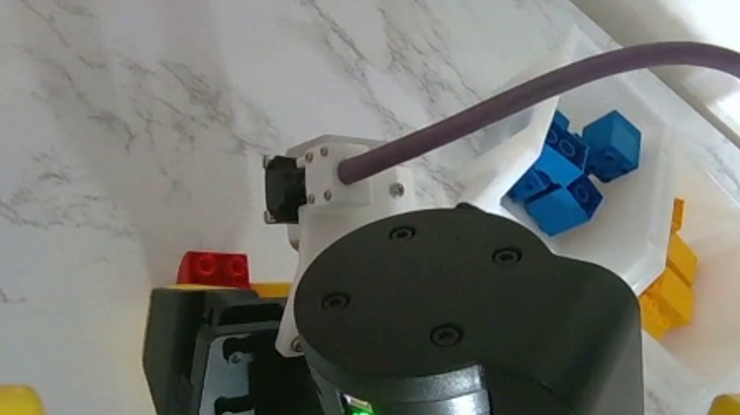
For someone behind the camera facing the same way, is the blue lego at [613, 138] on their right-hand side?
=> yes
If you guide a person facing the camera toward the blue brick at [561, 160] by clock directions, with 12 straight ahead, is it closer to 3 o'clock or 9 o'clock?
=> 9 o'clock
